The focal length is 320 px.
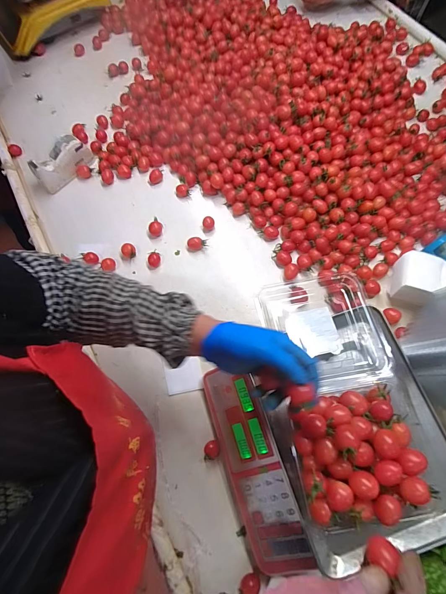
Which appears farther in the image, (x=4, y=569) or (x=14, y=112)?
(x=14, y=112)

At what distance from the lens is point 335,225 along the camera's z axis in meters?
0.67

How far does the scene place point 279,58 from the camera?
78.2cm

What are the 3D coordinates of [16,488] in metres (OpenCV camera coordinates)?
(-0.147, 0.136, 0.224)

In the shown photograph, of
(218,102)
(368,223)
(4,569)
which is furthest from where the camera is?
(218,102)

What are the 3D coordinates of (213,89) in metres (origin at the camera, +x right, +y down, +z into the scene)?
(-0.024, -0.527, 0.801)

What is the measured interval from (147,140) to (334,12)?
2.455ft

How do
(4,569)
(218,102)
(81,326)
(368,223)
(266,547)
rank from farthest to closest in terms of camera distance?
(218,102) → (368,223) → (266,547) → (81,326) → (4,569)

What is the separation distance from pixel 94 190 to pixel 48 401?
2.057ft

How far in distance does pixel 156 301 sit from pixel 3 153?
0.69 meters

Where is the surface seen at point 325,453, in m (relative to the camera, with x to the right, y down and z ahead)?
(0.133, 0.203, 0.408)

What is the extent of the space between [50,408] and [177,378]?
1.120ft

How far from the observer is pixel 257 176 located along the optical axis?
0.70m

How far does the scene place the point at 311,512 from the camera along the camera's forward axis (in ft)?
1.32

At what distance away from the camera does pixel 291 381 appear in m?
0.34

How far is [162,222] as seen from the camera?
28.59 inches

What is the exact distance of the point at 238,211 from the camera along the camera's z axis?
728 mm

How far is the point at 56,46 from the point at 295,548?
51.94 inches

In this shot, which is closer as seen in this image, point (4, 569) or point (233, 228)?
point (4, 569)

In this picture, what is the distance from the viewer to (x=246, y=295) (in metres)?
0.67

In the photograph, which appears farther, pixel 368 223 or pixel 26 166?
pixel 26 166

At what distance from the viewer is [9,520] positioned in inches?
8.33

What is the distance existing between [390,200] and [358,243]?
122 mm
